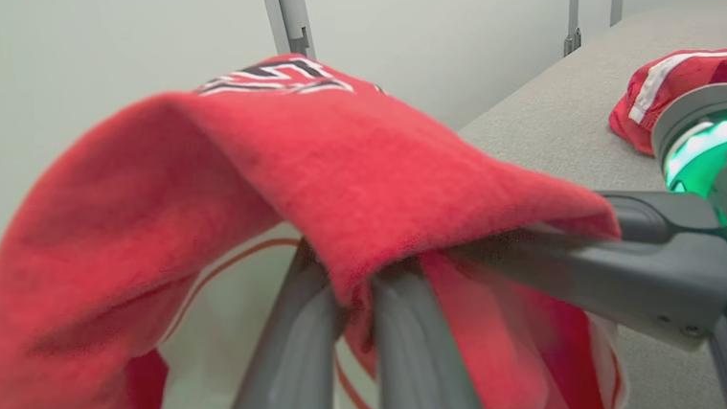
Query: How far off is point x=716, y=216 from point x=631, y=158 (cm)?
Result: 42.2
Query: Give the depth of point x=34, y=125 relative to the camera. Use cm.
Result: 51.4
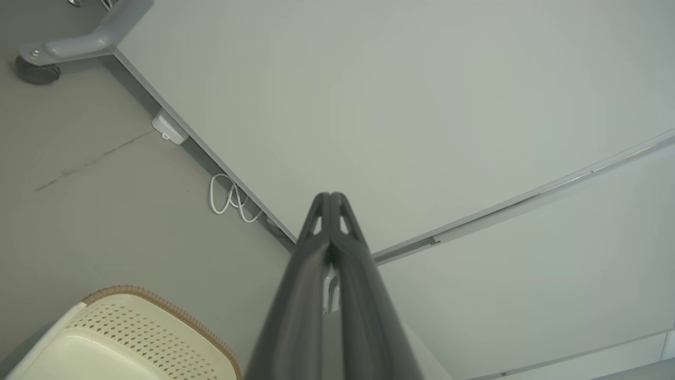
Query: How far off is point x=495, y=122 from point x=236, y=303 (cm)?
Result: 82.6
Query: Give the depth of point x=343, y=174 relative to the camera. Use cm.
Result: 76.5
